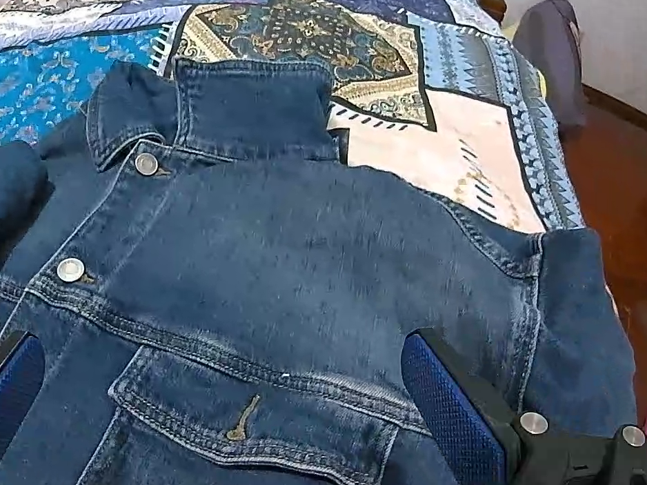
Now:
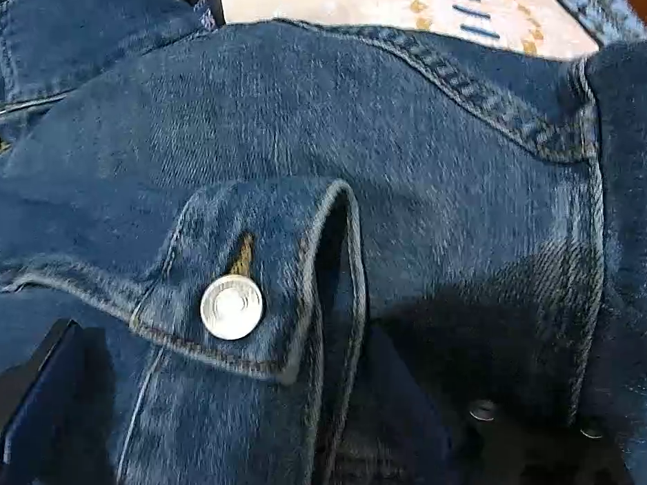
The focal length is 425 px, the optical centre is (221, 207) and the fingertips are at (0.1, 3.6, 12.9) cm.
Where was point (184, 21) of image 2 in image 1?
[329, 149]
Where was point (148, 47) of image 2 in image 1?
[306, 156]
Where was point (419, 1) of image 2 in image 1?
[459, 188]
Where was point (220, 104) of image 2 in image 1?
[353, 204]
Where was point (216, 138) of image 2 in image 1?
[345, 221]
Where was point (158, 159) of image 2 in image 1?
[304, 223]
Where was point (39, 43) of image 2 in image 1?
[218, 115]
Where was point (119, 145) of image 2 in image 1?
[278, 208]
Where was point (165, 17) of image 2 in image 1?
[319, 142]
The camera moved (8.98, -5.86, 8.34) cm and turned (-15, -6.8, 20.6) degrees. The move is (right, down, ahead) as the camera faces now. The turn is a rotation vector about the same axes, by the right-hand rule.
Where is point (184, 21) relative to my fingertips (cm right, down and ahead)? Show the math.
Same point in image 1: (329, 149)
Lens distortion: large, but it has little effect on this depth
With the camera's turn undone = (329, 149) rotated by (15, 6.8, -20.6) degrees = (343, -24)
Parallax in x = 343 − 184 = 159 px
Pixels from centre = 343 − 221 = 122 px
Depth = (focal length × move right − pixels from centre × move ahead) ÷ parallax = (425 × 8.98 − 122 × 8.34) ÷ 159 = (3816.5 − 1017.48) ÷ 159 = 2799.02 ÷ 159 = 17.6 cm
Right of the camera ≈ -1.6 cm
Down from the camera ≈ -8.3 cm
From the fingertips = (right, down, depth) − fingertips = (-1.6, -8.3, 17.6) − (0.1, 3.6, 12.9) = (-1.7, -11.9, 4.7) cm
Between the fingers? no
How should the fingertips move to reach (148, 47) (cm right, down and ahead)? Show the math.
Same point in image 1: (306, 156)
Lens distortion: small
With the camera's turn undone = (306, 156) rotated by (15, 6.8, -20.6) degrees = (321, -5)
Parallax in x = 321 − 148 = 173 px
Pixels from centre = 321 − 221 = 100 px
Depth = (focal length × move right − pixels from centre × move ahead) ÷ parallax = (425 × 8.98 − 100 × 8.34) ÷ 173 = (3816.5 − 834) ÷ 173 = 2982.5 ÷ 173 = 17.2 cm
Right of the camera ≈ -3.2 cm
Down from the camera ≈ -7.0 cm
From the fingertips = (right, down, depth) − fingertips = (-3.2, -7.0, 17.2) − (0.1, 3.6, 12.9) = (-3.3, -10.6, 4.3) cm
Between the fingers? no
